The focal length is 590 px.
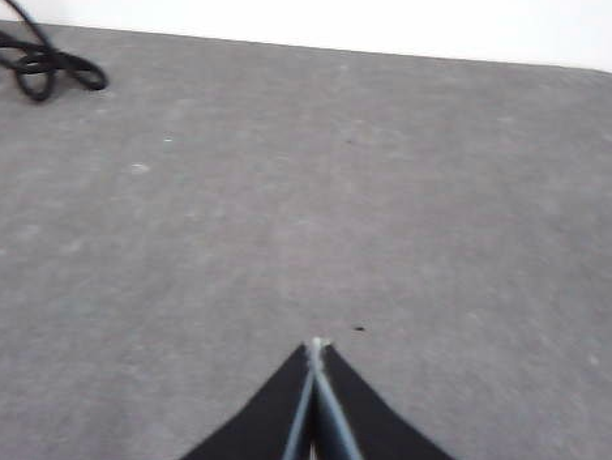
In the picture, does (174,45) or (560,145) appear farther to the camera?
(174,45)

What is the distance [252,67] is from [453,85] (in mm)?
225

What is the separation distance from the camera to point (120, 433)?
0.248 m

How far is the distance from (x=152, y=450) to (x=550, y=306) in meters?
0.231

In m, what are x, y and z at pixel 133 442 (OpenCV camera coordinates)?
(-0.071, 0.088, 0.244)

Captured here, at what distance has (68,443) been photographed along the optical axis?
24.2cm

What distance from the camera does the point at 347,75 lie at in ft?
2.178

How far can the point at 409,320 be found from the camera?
32.0 cm

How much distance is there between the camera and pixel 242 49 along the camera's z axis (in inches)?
28.09

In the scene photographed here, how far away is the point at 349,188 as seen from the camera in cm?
44.1

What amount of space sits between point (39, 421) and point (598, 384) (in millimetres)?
261

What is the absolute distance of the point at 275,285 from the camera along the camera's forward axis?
13.29 inches

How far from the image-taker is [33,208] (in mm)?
386

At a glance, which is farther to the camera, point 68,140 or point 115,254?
point 68,140

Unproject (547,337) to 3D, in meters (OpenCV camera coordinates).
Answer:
(0.131, 0.059, 0.316)

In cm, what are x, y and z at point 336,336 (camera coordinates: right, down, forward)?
(1.6, 5.6, 30.5)

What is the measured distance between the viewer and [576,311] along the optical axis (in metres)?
0.336

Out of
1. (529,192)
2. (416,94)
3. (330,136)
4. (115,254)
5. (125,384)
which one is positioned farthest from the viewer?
(416,94)

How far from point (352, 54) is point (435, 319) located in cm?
49.2

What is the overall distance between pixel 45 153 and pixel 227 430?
41.3 cm

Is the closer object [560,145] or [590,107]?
[560,145]

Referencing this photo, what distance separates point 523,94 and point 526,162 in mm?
183

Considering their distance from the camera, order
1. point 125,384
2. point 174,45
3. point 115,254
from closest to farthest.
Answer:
1. point 125,384
2. point 115,254
3. point 174,45
